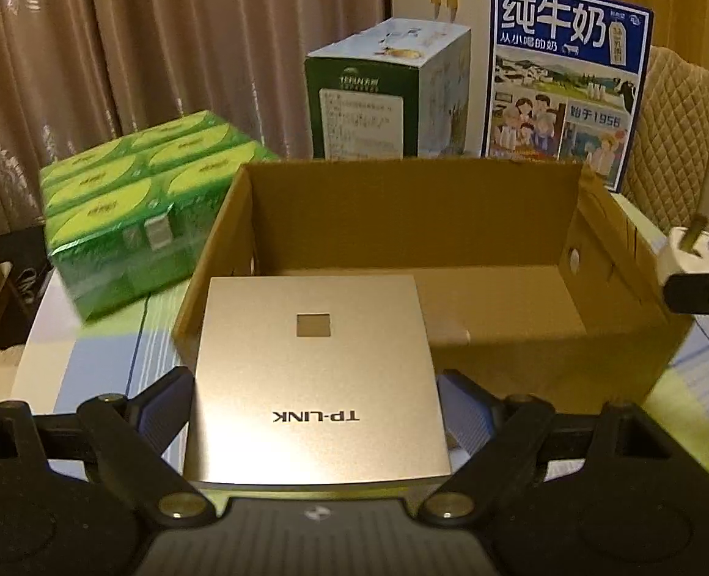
Straight-line distance, the tp-link box at pixel (315, 364) to the cardboard box at pixel (629, 267)? Tell me briefly.
=> My estimate is 29.5 cm.
Is the tp-link box at pixel (315, 364) further away from the camera than the cardboard box at pixel (629, 267)? Yes or no?
=> No.
checking depth order, the surface at (73, 37) or the surface at (191, 384) nearer the camera? Tell me briefly.
=> Pretty sure it's the surface at (191, 384).
What is the distance between the camera and the surface at (43, 258)? Tell me briefly.
=> The surface at (43, 258) sits about 121.0 cm away.
Has the surface at (363, 507) got more than 2.5 cm of space between it and the camera? Yes or no?
=> Yes.
Who is nearer to the camera, the surface at (316, 471) or the surface at (347, 123)? Tell me briefly.
=> I'd say the surface at (316, 471).
